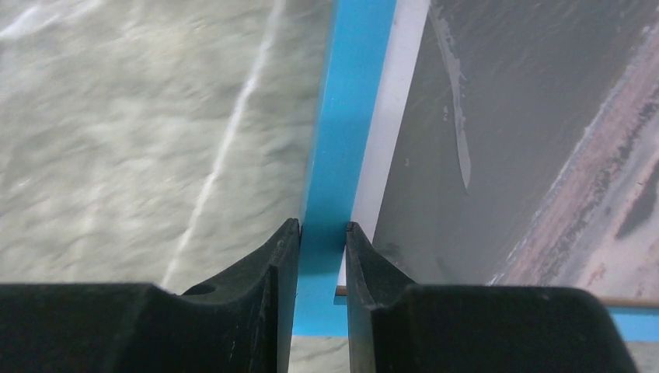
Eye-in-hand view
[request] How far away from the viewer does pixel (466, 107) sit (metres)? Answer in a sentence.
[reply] I'd say 0.150 m.
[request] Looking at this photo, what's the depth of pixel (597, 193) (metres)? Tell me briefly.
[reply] Somewhere near 0.175 m.
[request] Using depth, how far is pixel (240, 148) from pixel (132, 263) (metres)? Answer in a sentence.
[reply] I'd say 0.077 m.
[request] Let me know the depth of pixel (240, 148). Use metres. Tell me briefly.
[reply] Somewhere near 0.145 m.
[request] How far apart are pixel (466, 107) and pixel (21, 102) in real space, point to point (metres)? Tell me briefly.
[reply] roughly 0.179 m
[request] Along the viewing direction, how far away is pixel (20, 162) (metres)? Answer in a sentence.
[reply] Its depth is about 0.134 m.
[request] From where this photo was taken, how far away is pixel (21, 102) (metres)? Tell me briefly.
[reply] Somewhere near 0.126 m.
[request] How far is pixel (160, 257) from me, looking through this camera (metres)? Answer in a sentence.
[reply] The camera is 0.158 m from pixel (160, 257).
